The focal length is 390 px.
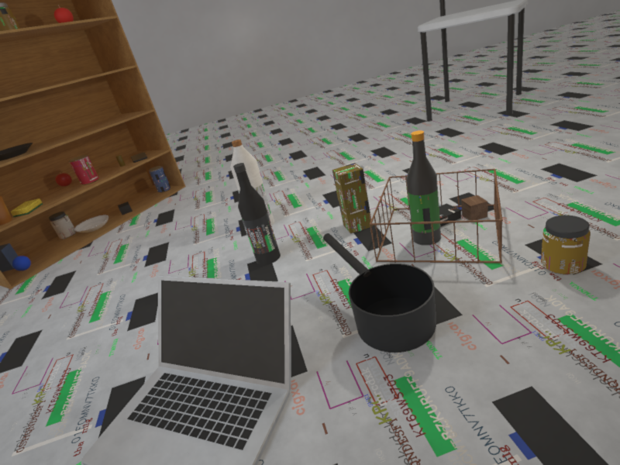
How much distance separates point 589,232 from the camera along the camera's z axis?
2.637 ft

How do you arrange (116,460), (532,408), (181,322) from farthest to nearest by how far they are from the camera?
(181,322) → (116,460) → (532,408)

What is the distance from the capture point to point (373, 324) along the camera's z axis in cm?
73.7

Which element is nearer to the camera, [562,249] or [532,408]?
[532,408]

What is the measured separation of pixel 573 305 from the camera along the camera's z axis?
0.761 m

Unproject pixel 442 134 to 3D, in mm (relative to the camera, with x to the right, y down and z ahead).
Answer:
(625, -461, 1828)

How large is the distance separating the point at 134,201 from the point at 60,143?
1.628ft

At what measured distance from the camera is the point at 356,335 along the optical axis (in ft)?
2.684

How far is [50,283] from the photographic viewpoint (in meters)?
1.358

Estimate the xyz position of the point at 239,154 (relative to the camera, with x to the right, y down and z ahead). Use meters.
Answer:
(-0.228, -0.250, 1.250)

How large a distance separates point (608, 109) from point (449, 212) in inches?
43.29

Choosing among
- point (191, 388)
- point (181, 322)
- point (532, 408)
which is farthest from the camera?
point (181, 322)

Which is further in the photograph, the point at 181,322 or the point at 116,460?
the point at 181,322

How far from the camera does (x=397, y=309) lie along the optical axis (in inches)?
33.62

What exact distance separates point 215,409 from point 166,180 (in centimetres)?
148.2

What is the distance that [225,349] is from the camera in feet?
2.551

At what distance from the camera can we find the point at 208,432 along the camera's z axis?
676mm

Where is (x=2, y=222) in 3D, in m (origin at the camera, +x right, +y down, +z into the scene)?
(-1.097, -0.037, 1.389)

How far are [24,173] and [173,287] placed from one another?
4.069 feet

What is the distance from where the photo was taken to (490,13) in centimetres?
168.6

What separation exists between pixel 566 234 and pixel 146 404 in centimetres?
91.0

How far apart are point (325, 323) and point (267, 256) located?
0.336 m
